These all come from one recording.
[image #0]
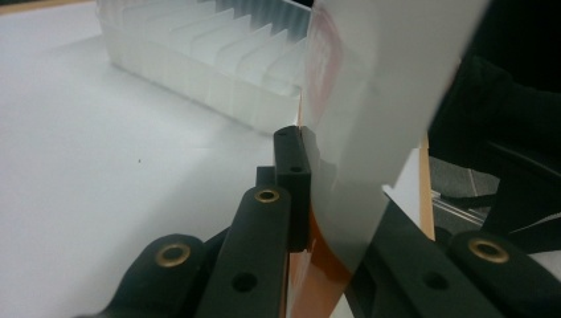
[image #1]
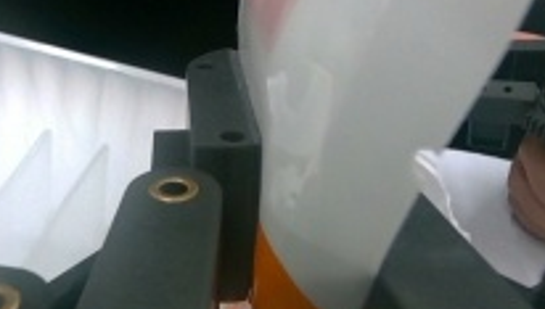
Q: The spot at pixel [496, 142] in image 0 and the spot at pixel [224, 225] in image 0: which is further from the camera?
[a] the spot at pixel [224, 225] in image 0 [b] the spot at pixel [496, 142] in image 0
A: b
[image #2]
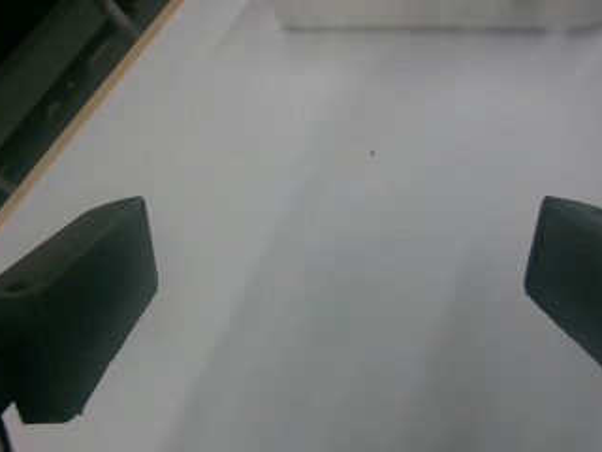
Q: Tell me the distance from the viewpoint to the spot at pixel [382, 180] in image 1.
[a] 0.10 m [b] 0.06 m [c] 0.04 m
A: b
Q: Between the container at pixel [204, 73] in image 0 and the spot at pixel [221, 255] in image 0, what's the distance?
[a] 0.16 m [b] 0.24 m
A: b
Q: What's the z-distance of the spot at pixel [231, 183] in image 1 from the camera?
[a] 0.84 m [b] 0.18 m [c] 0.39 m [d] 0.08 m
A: d
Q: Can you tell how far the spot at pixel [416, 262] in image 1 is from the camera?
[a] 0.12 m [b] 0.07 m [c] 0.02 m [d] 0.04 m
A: b
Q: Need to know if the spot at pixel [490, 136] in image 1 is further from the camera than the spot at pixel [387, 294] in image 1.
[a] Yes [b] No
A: a
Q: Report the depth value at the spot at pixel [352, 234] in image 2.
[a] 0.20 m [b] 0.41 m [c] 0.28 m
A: a
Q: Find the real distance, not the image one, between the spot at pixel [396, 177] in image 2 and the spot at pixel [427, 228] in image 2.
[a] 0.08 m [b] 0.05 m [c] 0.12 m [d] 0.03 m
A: d
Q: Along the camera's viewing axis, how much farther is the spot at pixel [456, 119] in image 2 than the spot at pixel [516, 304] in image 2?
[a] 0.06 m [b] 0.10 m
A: a
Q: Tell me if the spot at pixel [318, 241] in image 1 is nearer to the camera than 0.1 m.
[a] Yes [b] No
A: a
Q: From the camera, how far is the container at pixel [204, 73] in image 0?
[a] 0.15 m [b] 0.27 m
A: b
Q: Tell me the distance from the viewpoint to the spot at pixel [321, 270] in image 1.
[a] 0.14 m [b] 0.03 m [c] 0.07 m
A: c
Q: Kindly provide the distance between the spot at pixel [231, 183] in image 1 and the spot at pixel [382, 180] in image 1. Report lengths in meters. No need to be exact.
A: 0.03 m
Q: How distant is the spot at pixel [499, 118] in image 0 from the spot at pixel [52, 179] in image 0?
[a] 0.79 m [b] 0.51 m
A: b
